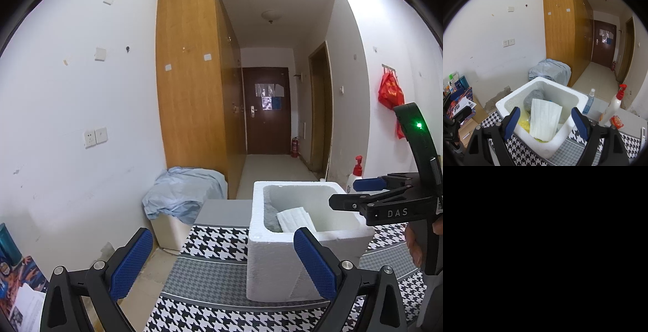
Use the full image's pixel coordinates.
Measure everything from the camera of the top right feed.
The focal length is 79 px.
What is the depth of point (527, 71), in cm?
130.1
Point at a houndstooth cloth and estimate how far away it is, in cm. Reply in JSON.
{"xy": [515, 151], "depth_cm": 19.6}
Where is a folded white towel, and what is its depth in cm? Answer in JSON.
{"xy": [544, 121], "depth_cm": 20.4}
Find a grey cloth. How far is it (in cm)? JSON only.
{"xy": [529, 99], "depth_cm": 23.1}
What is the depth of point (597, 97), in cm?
137.8
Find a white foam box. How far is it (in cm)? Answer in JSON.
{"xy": [558, 140], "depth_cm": 10.5}
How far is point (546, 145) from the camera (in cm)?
10.0
